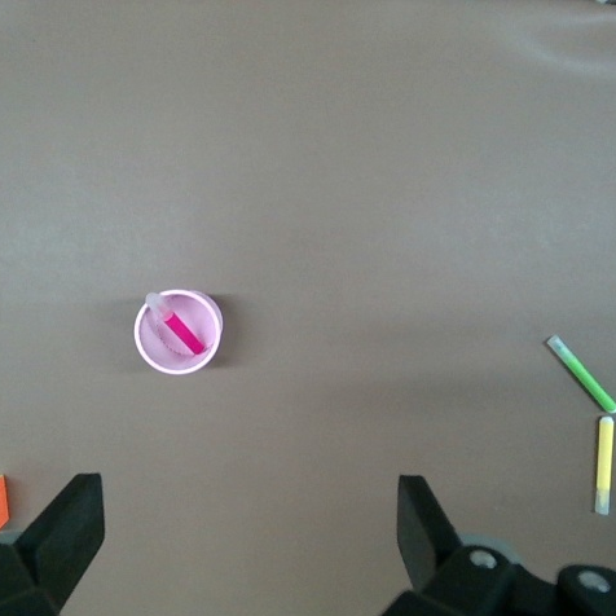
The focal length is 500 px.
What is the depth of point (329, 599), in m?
0.665
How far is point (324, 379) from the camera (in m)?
0.642
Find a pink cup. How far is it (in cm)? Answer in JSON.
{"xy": [158, 343], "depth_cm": 59.1}
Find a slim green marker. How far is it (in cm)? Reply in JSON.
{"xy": [555, 342], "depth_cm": 65.0}
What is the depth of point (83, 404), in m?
0.627
